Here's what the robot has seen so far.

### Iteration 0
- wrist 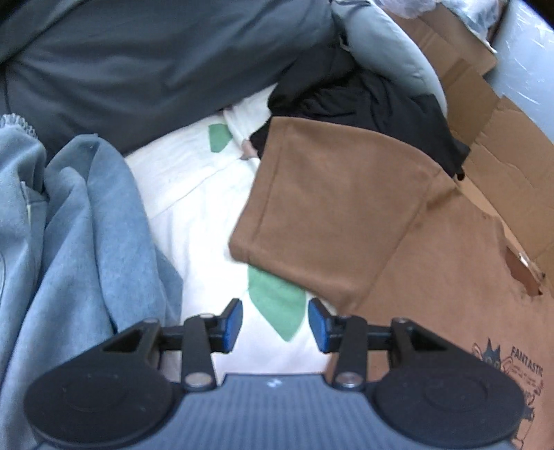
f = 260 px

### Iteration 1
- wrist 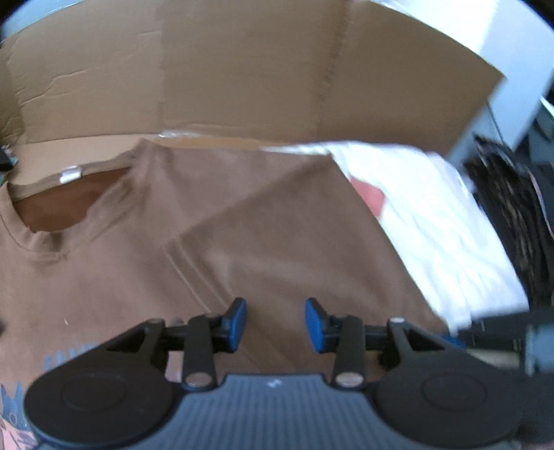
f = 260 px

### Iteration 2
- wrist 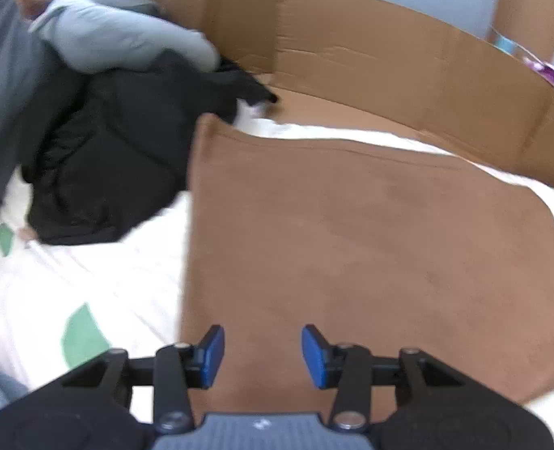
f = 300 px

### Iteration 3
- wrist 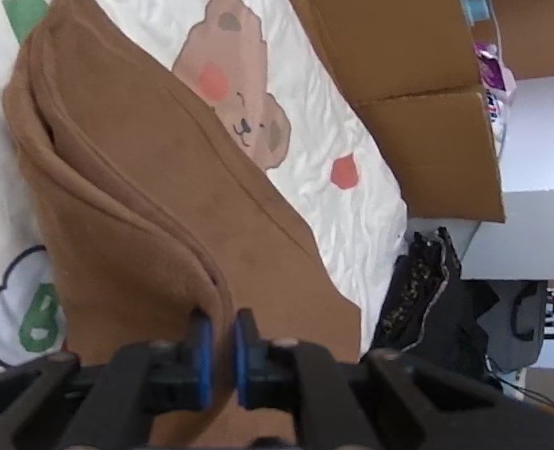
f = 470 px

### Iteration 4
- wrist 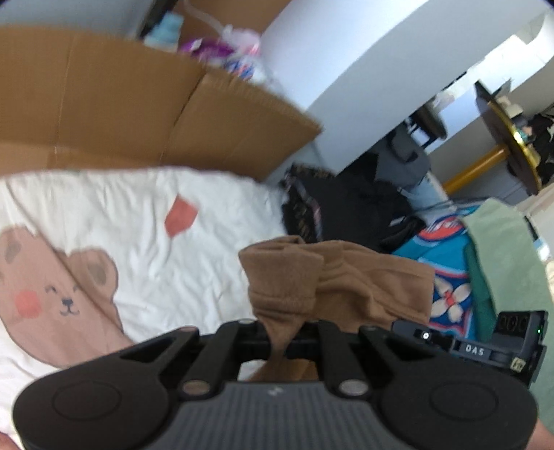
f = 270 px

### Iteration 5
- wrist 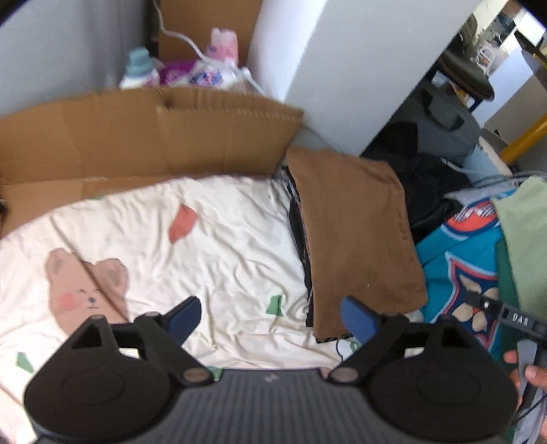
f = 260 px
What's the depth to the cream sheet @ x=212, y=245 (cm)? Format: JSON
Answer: {"result_cm": 47.8}
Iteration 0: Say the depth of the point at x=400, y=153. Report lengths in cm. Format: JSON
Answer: {"result_cm": 25.9}
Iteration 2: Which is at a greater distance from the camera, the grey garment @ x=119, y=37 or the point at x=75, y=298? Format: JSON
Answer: {"result": "grey garment @ x=119, y=37"}
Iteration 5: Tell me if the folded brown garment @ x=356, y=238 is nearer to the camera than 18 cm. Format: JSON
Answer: {"result": false}
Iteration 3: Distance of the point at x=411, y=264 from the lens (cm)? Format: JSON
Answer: {"result_cm": 76.2}
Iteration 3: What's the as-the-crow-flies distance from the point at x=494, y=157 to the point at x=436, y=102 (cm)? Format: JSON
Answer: {"result_cm": 12.9}
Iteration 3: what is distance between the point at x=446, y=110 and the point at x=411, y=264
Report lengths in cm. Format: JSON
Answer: {"result_cm": 26.0}
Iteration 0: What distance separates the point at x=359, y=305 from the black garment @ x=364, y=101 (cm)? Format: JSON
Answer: {"result_cm": 24.7}
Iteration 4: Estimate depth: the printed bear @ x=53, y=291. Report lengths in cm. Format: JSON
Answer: {"result_cm": 24.9}
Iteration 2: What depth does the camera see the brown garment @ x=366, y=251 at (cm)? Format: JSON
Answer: {"result_cm": 28.3}
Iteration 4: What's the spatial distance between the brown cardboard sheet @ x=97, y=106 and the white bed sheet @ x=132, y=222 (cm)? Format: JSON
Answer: {"result_cm": 21.0}
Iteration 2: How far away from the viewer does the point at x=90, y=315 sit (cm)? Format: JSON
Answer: {"result_cm": 21.6}
